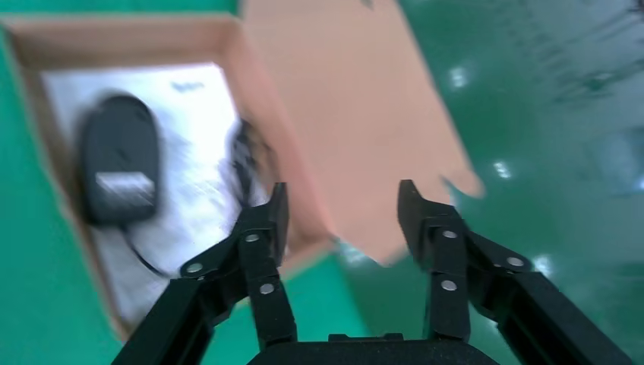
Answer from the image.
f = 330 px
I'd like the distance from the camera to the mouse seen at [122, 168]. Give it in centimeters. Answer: 26.9cm
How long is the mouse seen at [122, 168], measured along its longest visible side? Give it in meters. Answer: 0.113m
